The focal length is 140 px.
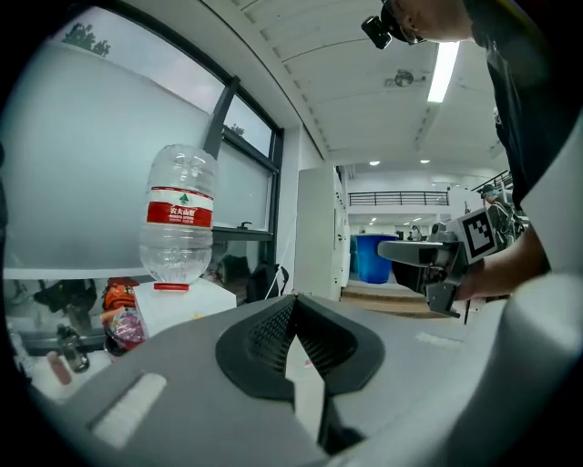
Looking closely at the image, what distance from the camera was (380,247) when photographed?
17.0 cm

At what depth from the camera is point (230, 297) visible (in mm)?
418

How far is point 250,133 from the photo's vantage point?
126.8cm

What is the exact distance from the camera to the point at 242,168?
1181mm

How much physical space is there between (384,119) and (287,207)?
2034 mm

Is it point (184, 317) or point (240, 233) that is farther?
point (240, 233)

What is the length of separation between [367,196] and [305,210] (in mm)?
5833

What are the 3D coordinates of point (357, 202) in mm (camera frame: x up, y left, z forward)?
(1385, -3071, 6167)

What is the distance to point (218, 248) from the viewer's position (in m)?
1.094

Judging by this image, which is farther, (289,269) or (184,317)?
(289,269)

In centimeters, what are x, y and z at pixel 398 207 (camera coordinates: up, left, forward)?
(106.1, -458.0, 509.9)

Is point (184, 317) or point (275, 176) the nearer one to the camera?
point (184, 317)

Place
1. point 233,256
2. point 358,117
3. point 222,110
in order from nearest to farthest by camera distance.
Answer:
1. point 222,110
2. point 233,256
3. point 358,117

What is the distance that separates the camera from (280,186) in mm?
1587

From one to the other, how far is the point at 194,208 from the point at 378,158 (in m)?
2.909

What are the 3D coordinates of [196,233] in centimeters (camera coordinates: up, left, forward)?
(-0.4, 27.8, 34.6)

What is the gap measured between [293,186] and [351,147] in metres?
1.783

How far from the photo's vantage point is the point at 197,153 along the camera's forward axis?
0.327 metres

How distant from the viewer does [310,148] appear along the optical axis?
6.172 feet

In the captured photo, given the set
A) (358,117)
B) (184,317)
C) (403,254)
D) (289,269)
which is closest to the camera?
(403,254)

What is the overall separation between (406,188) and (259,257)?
642.5 cm

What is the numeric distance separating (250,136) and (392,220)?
253.81 inches

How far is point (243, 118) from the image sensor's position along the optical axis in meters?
1.138
